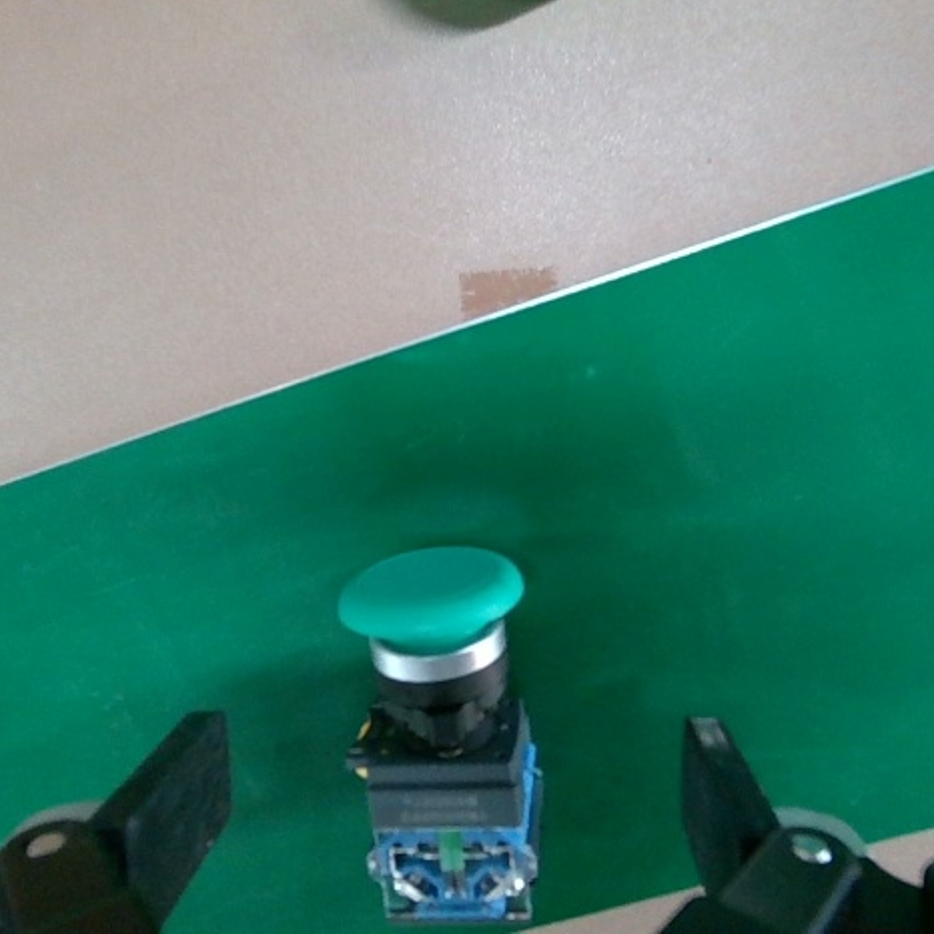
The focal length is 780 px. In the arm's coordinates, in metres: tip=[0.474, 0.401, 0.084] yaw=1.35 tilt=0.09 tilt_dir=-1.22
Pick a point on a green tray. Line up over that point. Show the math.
Green tray: pixel (810, 474)
Spot straight below the gripper: (463, 738)
Gap right in the image ≈ 0.075 m
Gap up in the image ≈ 0.054 m
Image right, in the arm's axes = (cos(yaw), sin(yaw)) = (cos(1.35), sin(1.35)) = (0.219, 0.976)
Image up, in the arm's axes = (-sin(yaw), cos(yaw)) = (-0.976, 0.219)
Move = gap right × image right + gap up × image up = 0.075 × (0.219, 0.976) + 0.054 × (-0.976, 0.219) = (-0.036, 0.085) m
Goal = tip + move = (0.474, 0.401) + (-0.036, 0.085) = (0.438, 0.486) m
Length of the move = √((-0.036)² + 0.085²) = 0.092 m
Lined up before moving (within 0.02 m)? 0.092 ≥ 0.02, so no
